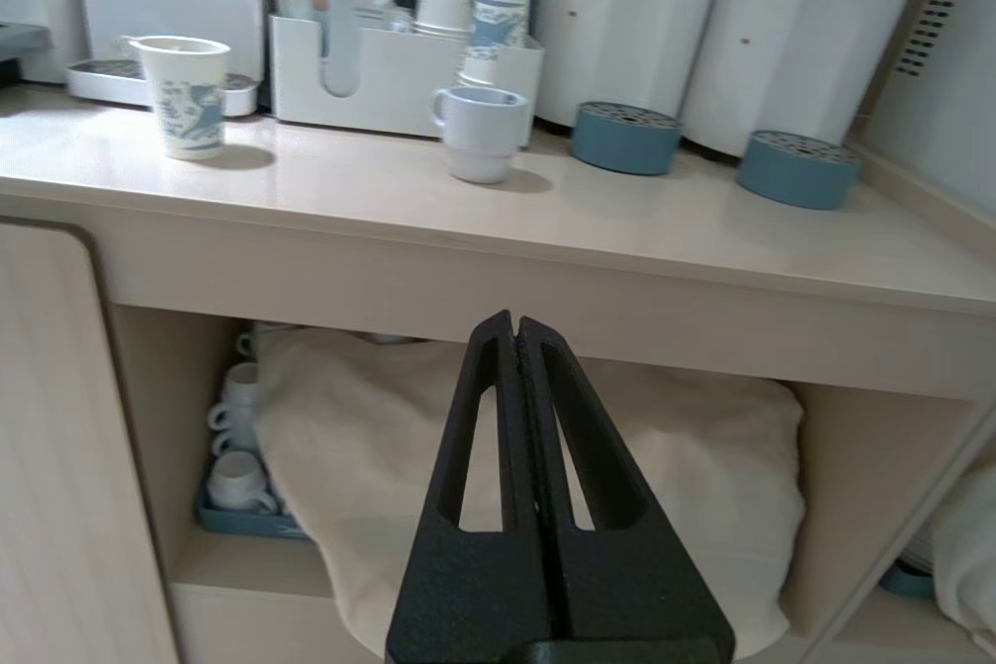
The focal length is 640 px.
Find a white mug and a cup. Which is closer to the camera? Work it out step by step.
White mug: pixel (236, 478), depth ≈ 82.5 cm
Cup: pixel (184, 60), depth ≈ 51.8 cm
Compare the depths: 51.8 < 82.5
Answer: cup
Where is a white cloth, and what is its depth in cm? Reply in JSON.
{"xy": [355, 394], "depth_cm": 81.2}
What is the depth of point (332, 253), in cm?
52.3
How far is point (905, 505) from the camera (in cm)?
68.9
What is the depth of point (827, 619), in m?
0.795
